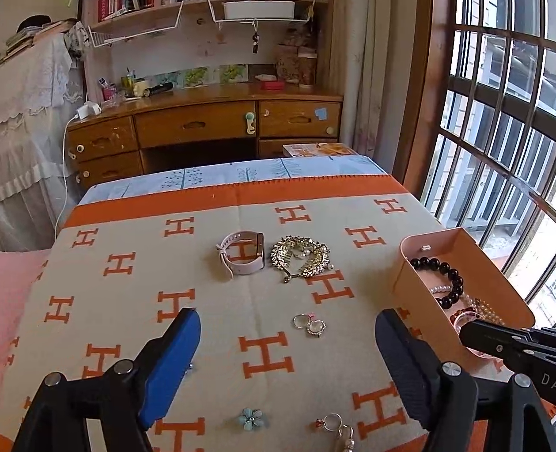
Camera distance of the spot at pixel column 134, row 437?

4.3 centimetres.

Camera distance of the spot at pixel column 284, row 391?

20.3 centimetres.

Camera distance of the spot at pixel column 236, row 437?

16.8 centimetres.

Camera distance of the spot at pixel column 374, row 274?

31.6 centimetres.

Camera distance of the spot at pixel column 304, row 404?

19.3 centimetres.

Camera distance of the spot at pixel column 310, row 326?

25.8 centimetres.

